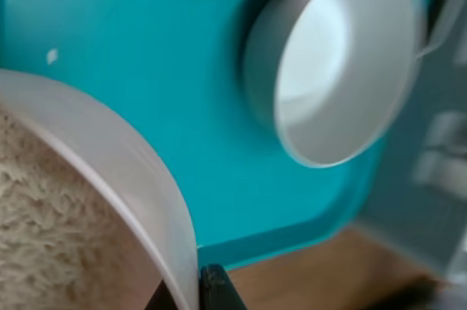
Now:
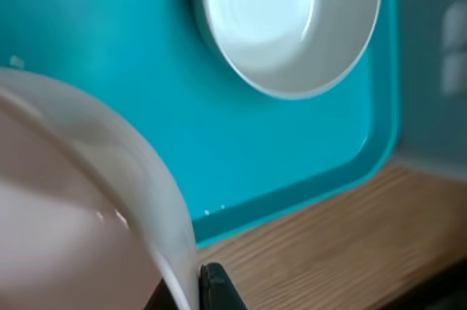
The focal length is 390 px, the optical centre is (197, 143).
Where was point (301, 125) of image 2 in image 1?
[288, 179]
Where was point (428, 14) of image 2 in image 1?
[421, 110]
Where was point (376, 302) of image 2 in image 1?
out of view
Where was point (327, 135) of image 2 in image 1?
[304, 191]
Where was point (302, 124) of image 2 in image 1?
[289, 178]
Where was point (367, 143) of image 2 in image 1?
[331, 204]
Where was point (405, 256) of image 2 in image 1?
[324, 305]
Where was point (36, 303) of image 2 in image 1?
out of view
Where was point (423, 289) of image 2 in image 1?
out of view
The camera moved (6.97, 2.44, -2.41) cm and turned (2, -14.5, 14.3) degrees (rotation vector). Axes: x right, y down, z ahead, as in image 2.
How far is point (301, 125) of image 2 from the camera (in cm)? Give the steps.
In image 1: (288, 179)
Lens distortion: small
Corrected for the turn = (288, 179) rotated by (-2, 14.5, -14.3) degrees = (409, 158)
Parallax in x = 409 - 301 = 108 px
Pixels from centre = 409 - 197 = 212 px
Depth = (focal length * move right - pixels from centre * move ahead) / parallax = (390 * 6.97 - 212 * (-2.41)) / 108 = (2718.3 - (-510.92)) / 108 = 3229.22 / 108 = 29.9 cm
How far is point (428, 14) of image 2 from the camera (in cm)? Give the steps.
In image 1: (421, 110)
Lens distortion: small
Corrected for the turn = (421, 110) rotated by (-2, 14.5, -14.3) degrees = (557, 39)
Parallax in x = 557 - 428 = 129 px
Pixels from centre = 557 - 197 = 360 px
Depth = (focal length * move right - pixels from centre * move ahead) / parallax = (390 * 6.97 - 360 * (-2.41)) / 129 = (2718.3 - (-867.6)) / 129 = 3585.9 / 129 = 27.8 cm
